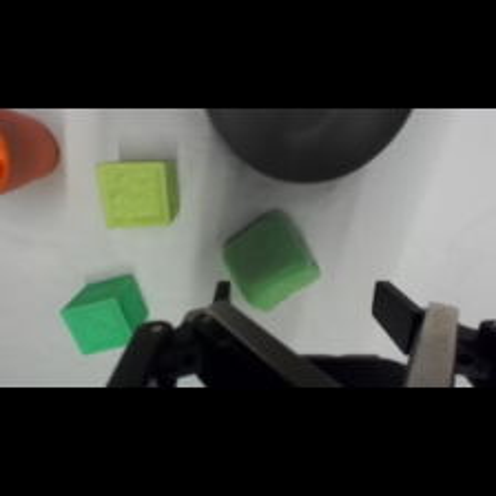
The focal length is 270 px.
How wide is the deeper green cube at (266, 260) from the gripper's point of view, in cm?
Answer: 7.5 centimeters
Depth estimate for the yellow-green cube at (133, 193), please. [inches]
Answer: 8.9 inches
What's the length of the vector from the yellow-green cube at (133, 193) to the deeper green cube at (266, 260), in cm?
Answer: 13.4 centimeters
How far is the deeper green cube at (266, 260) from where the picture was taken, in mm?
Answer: 265 millimeters
